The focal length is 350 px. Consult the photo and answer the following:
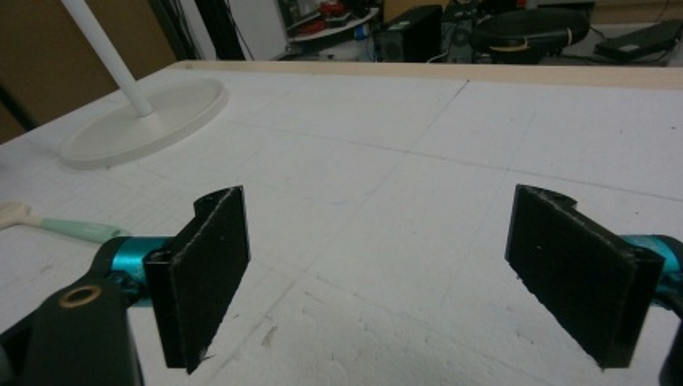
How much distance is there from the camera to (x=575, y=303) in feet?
0.245

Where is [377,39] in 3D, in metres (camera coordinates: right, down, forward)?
(0.163, -0.682, 1.552)

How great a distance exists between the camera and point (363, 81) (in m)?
0.398

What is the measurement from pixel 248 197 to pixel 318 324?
0.130m

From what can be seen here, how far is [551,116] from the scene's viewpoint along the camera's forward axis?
258mm

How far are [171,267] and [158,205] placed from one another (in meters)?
0.253

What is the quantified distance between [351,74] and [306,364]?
1.139 feet

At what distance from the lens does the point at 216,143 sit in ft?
1.165

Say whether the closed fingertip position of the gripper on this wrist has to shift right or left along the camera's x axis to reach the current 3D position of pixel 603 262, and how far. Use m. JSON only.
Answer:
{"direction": "right", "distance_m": 0.041}

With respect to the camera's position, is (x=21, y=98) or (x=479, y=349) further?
(x=21, y=98)

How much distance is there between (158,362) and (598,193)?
24.6cm

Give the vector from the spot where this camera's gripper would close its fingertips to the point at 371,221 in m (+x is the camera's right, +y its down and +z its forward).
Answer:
(0.010, 0.011, 0.102)

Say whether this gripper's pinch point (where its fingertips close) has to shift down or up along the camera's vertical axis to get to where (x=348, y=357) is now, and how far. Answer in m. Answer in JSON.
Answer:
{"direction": "down", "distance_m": 0.065}

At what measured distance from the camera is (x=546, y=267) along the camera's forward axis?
0.084 meters

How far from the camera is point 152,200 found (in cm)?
29.6

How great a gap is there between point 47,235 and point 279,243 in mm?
220

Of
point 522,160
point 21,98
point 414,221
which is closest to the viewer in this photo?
point 414,221

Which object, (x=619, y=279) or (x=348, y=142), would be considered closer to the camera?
(x=619, y=279)

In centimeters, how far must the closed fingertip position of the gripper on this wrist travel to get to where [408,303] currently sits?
7.3

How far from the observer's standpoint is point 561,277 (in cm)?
7.8

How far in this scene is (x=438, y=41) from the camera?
1640 millimetres

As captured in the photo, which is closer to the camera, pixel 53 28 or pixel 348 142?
pixel 348 142

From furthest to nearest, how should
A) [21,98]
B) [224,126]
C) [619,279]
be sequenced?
[21,98] → [224,126] → [619,279]

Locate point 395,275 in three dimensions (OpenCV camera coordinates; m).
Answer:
(0.028, 0.043, 0.179)

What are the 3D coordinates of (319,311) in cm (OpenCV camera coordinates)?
(-1.0, 5.8, 17.2)

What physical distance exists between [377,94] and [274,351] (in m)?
0.273

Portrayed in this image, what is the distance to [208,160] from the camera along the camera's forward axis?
33.1cm
